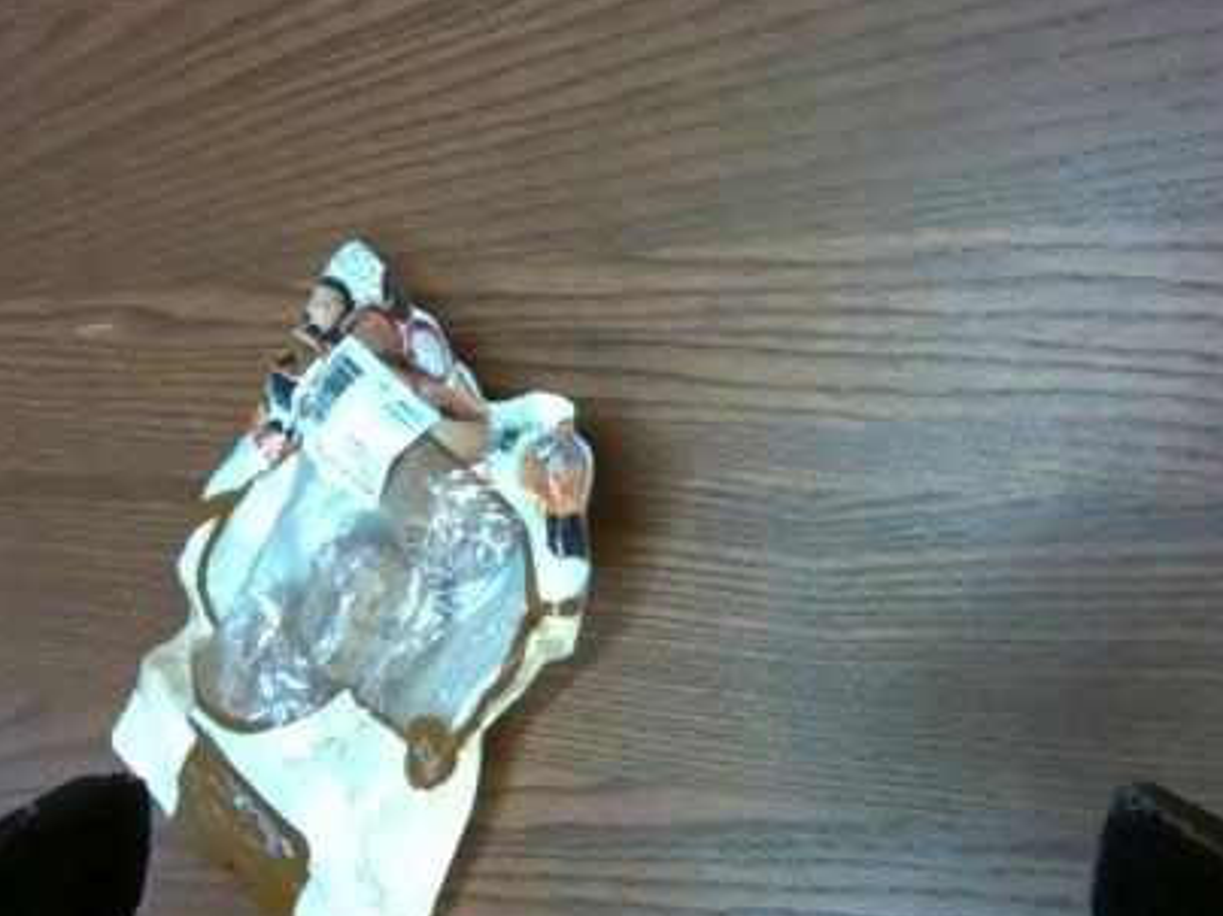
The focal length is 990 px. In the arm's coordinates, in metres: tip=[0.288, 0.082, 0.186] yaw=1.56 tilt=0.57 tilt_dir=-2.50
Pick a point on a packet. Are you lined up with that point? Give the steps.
Packet: pixel (383, 562)
Going straight down, the gripper lands at: (867, 610)
Gap right in the picture ≈ -0.141 m
Gap up in the picture ≈ 0.010 m
Picture right, in the arm's axes = (cos(yaw), sin(yaw)) = (cos(1.56), sin(1.56)) = (0.011, 1.000)
Picture up, in the arm's axes = (-sin(yaw), cos(yaw)) = (-1.000, 0.011)
Move = gap right × picture right + gap up × picture up = -0.141 × (0.011, 1.000) + 0.010 × (-1.000, 0.011) = (-0.012, -0.141) m
Goal = tip + move = (0.288, 0.082) + (-0.012, -0.141) = (0.276, -0.059) m
Distance to move = √((-0.012)² + (-0.141)²) = 0.142 m
Lined up (within 0.02 m)? 0.142 ≥ 0.02, so no
